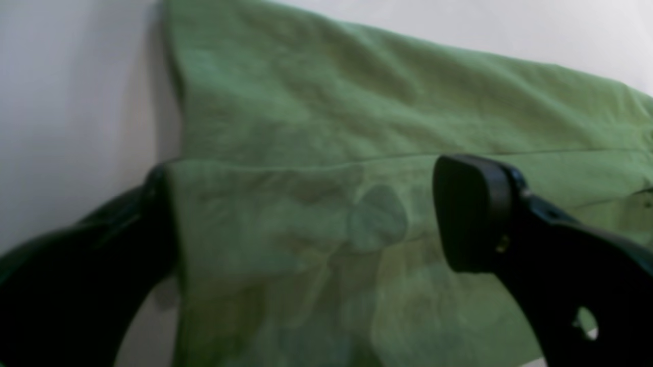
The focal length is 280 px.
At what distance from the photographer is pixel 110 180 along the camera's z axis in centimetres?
10.4

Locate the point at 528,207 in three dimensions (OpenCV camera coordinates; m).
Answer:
(0.045, 0.005, 0.064)

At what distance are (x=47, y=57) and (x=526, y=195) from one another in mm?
160

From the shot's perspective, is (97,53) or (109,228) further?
(97,53)

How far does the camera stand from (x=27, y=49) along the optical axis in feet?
0.313

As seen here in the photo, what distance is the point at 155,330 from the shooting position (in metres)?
0.091

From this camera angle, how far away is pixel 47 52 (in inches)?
3.85

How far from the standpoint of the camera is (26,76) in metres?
0.095

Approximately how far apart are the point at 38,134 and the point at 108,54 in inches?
1.51

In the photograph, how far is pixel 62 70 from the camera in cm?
9.9

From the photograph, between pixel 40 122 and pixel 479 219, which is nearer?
pixel 479 219

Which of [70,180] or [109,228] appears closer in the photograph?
[109,228]

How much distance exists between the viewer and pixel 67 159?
0.099 m

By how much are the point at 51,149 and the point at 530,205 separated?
0.495ft

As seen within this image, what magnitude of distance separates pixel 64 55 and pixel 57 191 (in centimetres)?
5.0

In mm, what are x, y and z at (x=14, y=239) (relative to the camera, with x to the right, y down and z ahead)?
(-109, 18, 92)

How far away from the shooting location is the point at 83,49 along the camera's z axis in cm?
10.2

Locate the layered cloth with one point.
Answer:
(317, 127)
